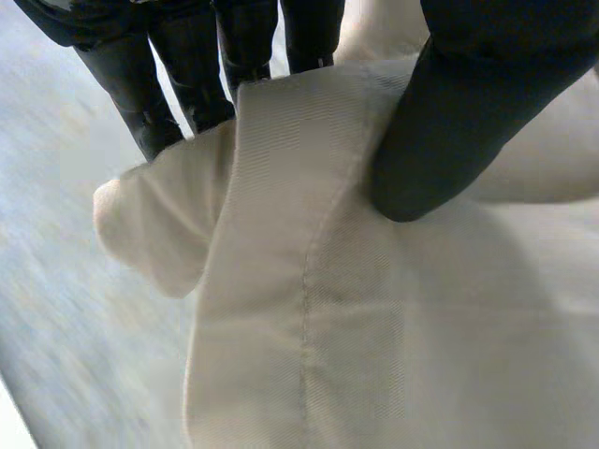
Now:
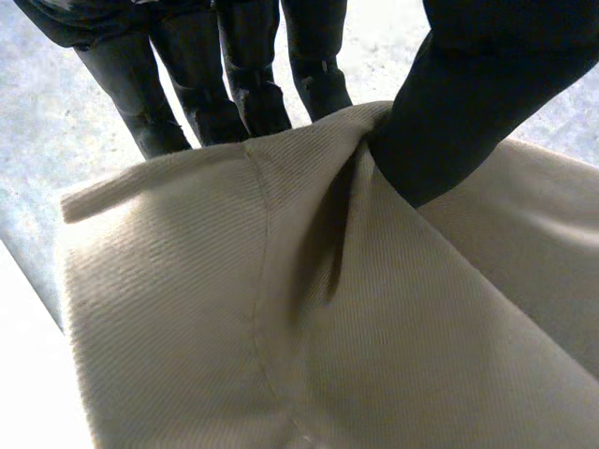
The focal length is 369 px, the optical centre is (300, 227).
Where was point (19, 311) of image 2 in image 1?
out of view
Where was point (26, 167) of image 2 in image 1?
out of view
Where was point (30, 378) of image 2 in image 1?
out of view
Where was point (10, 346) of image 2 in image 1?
out of view
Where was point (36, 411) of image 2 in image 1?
out of view
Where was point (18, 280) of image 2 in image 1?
out of view
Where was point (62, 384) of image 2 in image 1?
out of view
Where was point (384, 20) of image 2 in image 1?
out of view
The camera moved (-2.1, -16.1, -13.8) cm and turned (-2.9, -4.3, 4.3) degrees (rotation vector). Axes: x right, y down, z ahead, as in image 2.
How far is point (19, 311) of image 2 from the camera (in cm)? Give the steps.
Same point in image 1: out of view, so can't triangulate
Depth by eye ≈ 67.1 cm
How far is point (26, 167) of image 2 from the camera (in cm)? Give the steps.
Same point in image 1: out of view, so can't triangulate
Depth by eye ≈ 81.1 cm
